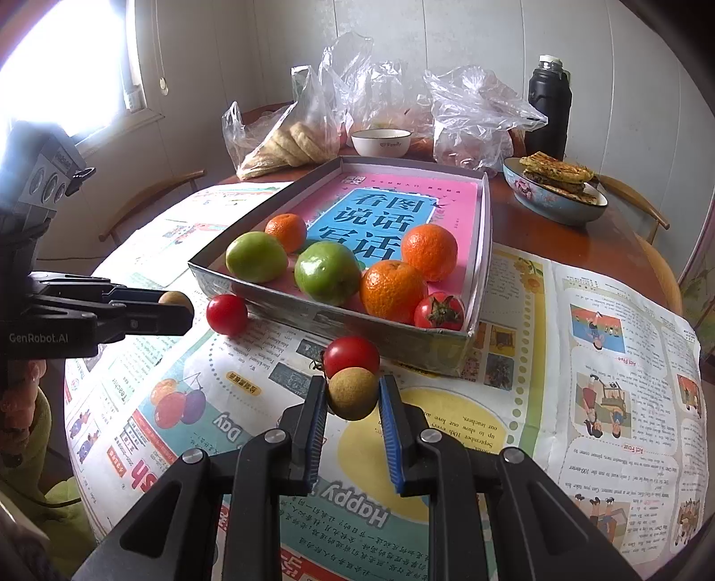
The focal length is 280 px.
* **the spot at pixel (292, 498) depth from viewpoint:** 0.11 m
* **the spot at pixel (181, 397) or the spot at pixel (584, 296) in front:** The spot at pixel (181, 397)
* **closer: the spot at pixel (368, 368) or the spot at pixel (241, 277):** The spot at pixel (368, 368)
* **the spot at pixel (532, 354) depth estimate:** 0.16 m
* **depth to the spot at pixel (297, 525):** 0.10 m
